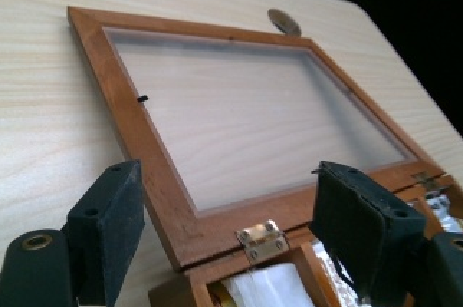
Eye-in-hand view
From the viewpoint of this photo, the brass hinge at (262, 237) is 14 centimeters away.
